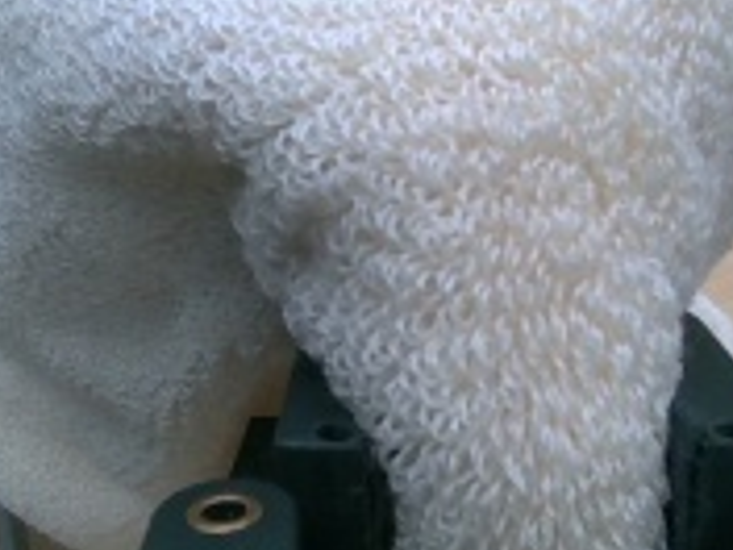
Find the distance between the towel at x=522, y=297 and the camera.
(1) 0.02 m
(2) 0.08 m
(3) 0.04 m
(2)
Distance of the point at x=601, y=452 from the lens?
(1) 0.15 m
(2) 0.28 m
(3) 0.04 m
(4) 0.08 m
(4)
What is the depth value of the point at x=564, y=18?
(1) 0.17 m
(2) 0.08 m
(2)
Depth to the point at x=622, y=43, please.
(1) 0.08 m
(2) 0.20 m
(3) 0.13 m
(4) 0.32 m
(1)
